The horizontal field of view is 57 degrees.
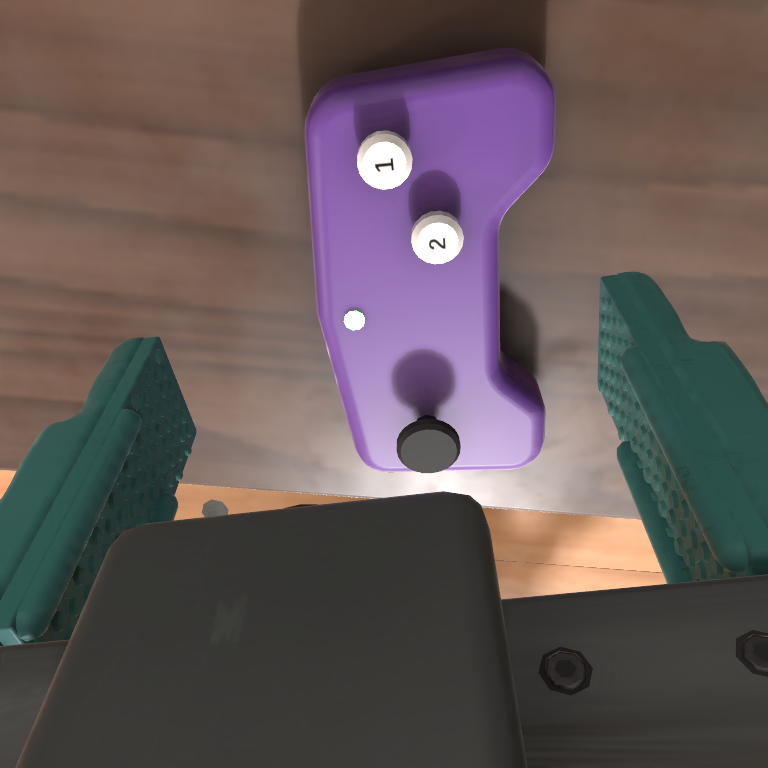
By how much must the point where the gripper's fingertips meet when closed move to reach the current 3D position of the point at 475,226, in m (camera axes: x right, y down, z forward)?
(0.025, -0.038, 0.036)

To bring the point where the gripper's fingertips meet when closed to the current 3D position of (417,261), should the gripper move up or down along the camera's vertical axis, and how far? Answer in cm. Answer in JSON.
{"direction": "up", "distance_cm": 2.9}

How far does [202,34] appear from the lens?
189mm

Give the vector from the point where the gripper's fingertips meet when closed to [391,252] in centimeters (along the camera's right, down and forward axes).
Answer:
(0.2, -3.2, 4.0)

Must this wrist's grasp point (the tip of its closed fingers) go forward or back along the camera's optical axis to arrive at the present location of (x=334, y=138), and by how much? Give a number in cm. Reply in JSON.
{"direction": "forward", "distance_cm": 2.3}

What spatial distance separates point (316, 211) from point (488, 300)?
5.6 centimetres

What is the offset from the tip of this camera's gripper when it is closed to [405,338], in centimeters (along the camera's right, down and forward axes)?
(0.7, -0.8, 5.6)

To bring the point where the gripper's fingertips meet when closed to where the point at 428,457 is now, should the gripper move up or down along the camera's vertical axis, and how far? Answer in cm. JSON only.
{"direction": "down", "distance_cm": 2.9}

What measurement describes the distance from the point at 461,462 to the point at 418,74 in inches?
4.91

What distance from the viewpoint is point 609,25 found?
0.19 m

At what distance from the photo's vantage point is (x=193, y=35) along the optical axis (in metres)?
0.19

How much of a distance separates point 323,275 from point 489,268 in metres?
0.05

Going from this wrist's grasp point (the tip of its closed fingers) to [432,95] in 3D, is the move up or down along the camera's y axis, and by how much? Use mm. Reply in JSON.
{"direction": "up", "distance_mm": 66}

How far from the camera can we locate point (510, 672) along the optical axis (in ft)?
0.15

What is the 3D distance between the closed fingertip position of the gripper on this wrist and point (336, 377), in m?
0.07

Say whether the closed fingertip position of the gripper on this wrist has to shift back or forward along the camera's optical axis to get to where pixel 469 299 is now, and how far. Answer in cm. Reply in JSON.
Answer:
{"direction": "forward", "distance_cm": 4.8}

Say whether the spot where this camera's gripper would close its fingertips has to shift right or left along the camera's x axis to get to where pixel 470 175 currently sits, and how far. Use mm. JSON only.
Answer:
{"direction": "right", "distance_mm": 23}

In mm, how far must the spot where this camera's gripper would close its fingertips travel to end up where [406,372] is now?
63

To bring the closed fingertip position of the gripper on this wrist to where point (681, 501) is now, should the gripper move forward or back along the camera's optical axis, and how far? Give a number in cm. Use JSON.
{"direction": "back", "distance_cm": 5.1}

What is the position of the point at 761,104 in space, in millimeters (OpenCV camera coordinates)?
(106, -79, 198)
